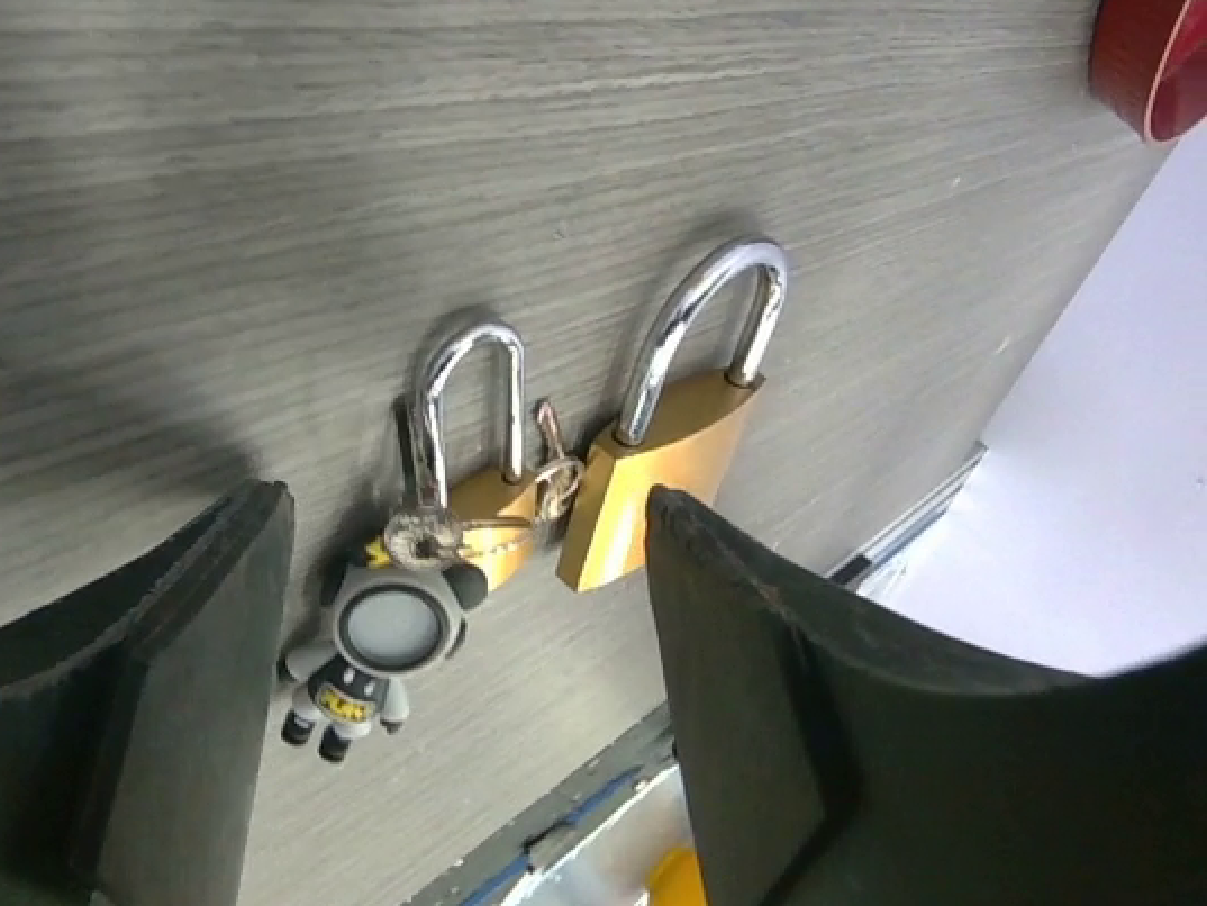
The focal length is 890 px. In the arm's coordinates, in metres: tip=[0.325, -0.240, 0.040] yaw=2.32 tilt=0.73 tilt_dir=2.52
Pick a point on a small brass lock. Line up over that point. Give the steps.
Small brass lock: pixel (495, 504)
Spot straight below the gripper: (375, 418)
Error right in the picture ≈ 0.022 m
Error up in the picture ≈ -0.033 m
Picture right, in the arm's axes = (cos(yaw), sin(yaw)) = (cos(2.32), sin(2.32)) = (-0.681, 0.732)
Picture up, in the arm's axes = (-sin(yaw), cos(yaw)) = (-0.732, -0.681)
Move = error right × picture right + error up × picture up = 0.022 × (-0.681, 0.732) + (-0.033) × (-0.732, -0.681) = (0.009, 0.039) m
Target = tip + move = (0.325, -0.240) + (0.009, 0.039) = (0.334, -0.201) m
Distance to move = √(0.009² + 0.039²) = 0.040 m
Already lined up (within 0.02 m)? 0.040 ≥ 0.02, so no
